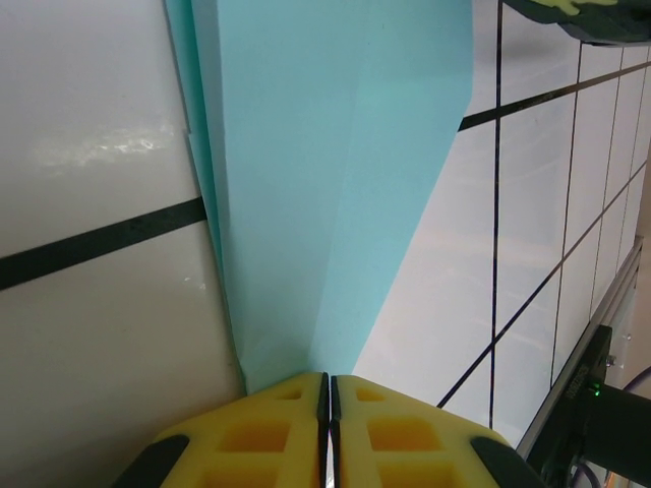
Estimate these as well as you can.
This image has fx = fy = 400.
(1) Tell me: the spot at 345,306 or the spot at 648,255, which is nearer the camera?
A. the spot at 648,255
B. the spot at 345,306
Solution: B
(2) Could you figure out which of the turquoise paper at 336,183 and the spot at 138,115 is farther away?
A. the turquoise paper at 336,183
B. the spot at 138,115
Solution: A
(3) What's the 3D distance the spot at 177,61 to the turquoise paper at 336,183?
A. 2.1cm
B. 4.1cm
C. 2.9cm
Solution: B
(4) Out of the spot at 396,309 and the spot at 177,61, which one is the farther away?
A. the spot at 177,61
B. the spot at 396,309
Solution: B
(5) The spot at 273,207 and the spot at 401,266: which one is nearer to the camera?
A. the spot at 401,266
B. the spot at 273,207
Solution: B
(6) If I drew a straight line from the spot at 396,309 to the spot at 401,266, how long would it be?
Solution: 1.3cm
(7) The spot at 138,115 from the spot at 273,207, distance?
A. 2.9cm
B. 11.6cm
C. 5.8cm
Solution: A
